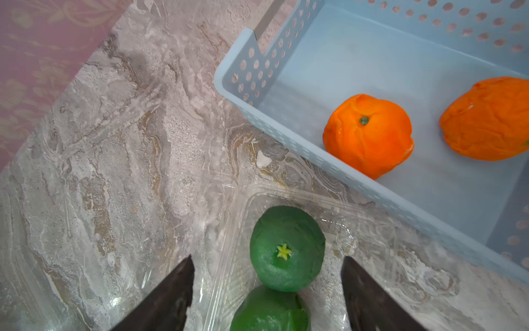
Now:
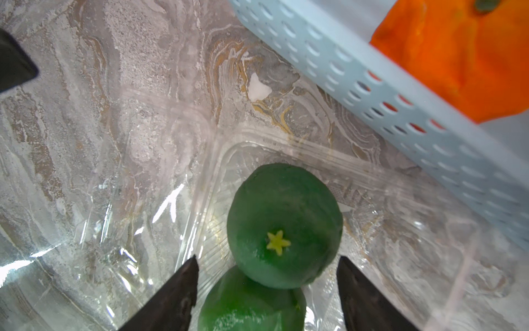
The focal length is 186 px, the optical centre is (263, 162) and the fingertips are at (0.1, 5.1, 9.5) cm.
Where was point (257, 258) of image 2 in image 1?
[272, 265]
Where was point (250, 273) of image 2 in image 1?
[268, 278]
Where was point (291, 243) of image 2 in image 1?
[292, 251]
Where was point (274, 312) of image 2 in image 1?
[285, 311]
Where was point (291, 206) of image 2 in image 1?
[290, 227]
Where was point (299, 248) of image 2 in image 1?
[297, 255]
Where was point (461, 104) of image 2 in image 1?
[367, 164]
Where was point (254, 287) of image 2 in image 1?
[270, 292]
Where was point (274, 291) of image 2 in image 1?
[285, 296]
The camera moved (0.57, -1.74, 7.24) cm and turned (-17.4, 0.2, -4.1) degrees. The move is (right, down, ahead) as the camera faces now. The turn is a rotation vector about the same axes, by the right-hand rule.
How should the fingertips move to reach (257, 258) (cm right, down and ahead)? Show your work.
Same point in image 1: (272, 265)
Lens distortion: small
Corrected for the turn = (272, 265) rotated by (17.4, -0.2, 4.1) degrees = (266, 200)
Parallax in y = 200 - 258 = -58 px
Pixels from centre = 200 - 162 = 38 px
Depth = (focal length · move down - pixels from centre · move ahead) / parallax = (186 · (-1.74) - 38 · 7.24) / (-58) = (-323.64 - 275.12) / (-58) = -598.76 / (-58) = 10.3 cm
Right of the camera ≈ -0.3 cm
Down from the camera ≈ 4.9 cm
Offset = (right, down, depth) - fingertips = (-0.3, 4.9, 10.3) - (0.1, 5.1, 9.5) = (-0.4, -0.2, 0.8) cm
If I closed now, would that point be between the fingertips? maybe
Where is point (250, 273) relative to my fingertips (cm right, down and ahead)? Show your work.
Same point in image 1: (268, 278)
Lens distortion: small
Corrected for the turn = (268, 278) rotated by (17.4, -0.2, 4.1) degrees = (261, 210)
Parallax in y = 210 - 273 = -63 px
Pixels from centre = 210 - 162 = 48 px
Depth = (focal length · move down - pixels from centre · move ahead) / parallax = (186 · (-1.74) - 48 · 7.24) / (-63) = (-323.64 - 347.52) / (-63) = -671.16 / (-63) = 10.7 cm
Right of the camera ≈ -0.8 cm
Down from the camera ≈ 5.9 cm
Offset = (right, down, depth) - fingertips = (-0.8, 5.9, 10.7) - (0.1, 5.1, 9.5) = (-0.9, 0.8, 1.2) cm
If I closed now, would that point be between the fingertips? maybe
